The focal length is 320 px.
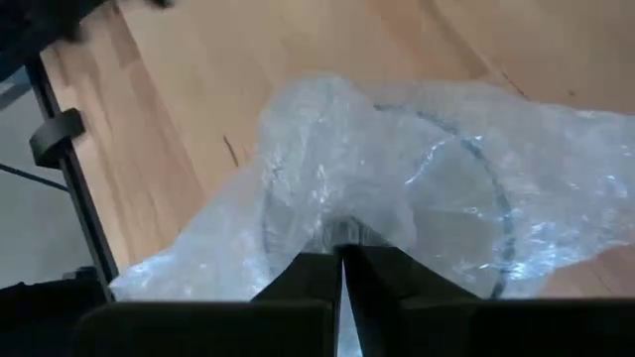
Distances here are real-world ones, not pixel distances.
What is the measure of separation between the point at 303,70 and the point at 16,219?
62.78 inches

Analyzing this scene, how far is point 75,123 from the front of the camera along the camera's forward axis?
0.288 meters

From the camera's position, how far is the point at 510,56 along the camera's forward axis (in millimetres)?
206

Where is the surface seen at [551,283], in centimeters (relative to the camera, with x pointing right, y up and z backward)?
(13.6, -6.0, -18.5)

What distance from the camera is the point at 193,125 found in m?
0.259

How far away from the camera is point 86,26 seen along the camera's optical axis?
305 millimetres

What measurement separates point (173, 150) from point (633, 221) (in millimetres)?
308

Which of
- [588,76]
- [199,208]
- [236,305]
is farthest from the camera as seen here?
[199,208]

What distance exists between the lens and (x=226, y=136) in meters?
0.250

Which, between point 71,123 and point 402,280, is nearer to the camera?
point 402,280

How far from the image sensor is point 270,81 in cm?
24.8

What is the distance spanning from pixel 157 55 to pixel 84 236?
16.8 cm

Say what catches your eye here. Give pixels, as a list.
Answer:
- mug [436, 198]

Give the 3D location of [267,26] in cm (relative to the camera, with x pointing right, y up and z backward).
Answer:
(-3.9, 12.2, -25.5)

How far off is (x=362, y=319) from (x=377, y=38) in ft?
0.674

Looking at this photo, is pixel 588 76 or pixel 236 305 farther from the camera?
pixel 588 76

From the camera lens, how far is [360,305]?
8.3 cm

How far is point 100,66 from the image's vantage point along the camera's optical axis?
29.3cm
